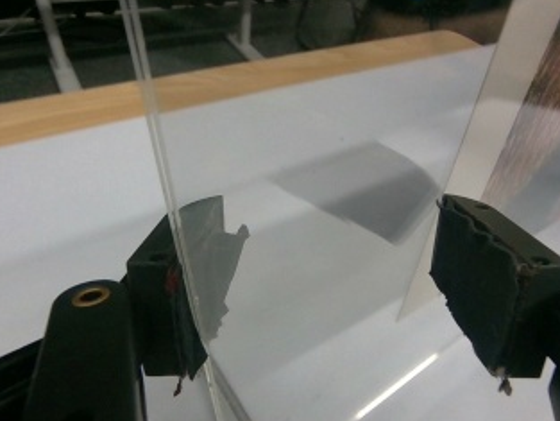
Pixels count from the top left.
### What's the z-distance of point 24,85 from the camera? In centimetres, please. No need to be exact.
Depth: 146 cm.

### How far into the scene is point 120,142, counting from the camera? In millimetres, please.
It's roughly 284 mm from the lens.

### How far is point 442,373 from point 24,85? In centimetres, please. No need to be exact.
The distance is about 172 cm.

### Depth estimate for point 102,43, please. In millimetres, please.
Its depth is about 1729 mm.

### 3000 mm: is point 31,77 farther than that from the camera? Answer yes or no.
No

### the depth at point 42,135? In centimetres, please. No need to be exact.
It's about 31 cm away.

